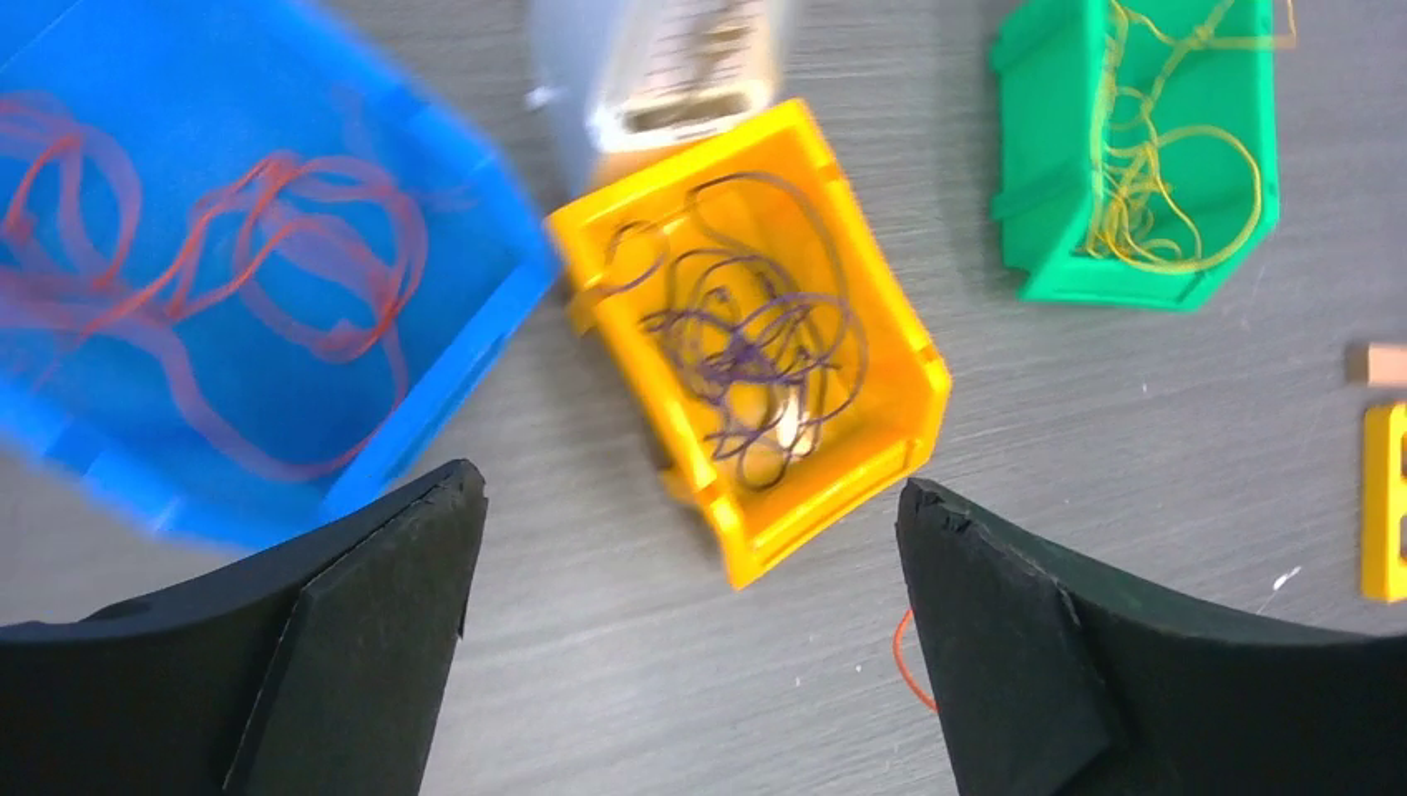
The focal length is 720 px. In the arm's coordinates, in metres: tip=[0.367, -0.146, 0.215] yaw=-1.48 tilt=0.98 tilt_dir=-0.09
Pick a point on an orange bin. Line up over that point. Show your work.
Orange bin: at (876, 440)
Going straight down, the gripper lands at: (584, 474)
Offset right in the image: about 0.139 m
Offset up in the image: about 0.016 m
Image right, in the arm's axes = (cos(yaw), sin(yaw)) = (cos(-1.48), sin(-1.48)) = (0.091, -0.996)
Image up, in the arm's axes = (-sin(yaw), cos(yaw)) = (0.996, 0.091)
Move = offset right * image right + offset up * image up = 0.139 * (0.091, -0.996) + 0.016 * (0.996, 0.091) = (0.029, -0.137) m
Goal = tip + move = (0.367, -0.146) + (0.029, -0.137) = (0.396, -0.283) m
Length of the move = sqrt(0.029^2 + (-0.137)^2) = 0.140 m
Already lined up (within 0.02 m)? 0.140 >= 0.02, so no
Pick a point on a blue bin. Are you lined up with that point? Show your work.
Blue bin: at (213, 78)
Going straight down, the gripper lands at: (584, 474)
Offset right in the image: about -0.161 m
Offset up in the image: about 0.168 m
Image right, in the arm's axes = (cos(yaw), sin(yaw)) = (cos(-1.48), sin(-1.48)) = (0.091, -0.996)
Image up, in the arm's axes = (-sin(yaw), cos(yaw)) = (0.996, 0.091)
Move = offset right * image right + offset up * image up = -0.161 * (0.091, -0.996) + 0.168 * (0.996, 0.091) = (0.153, 0.176) m
Goal = tip + move = (0.367, -0.146) + (0.153, 0.176) = (0.520, 0.030) m
Length of the move = sqrt(0.153^2 + 0.176^2) = 0.233 m
Lined up (within 0.02 m)? 0.233 >= 0.02, so no
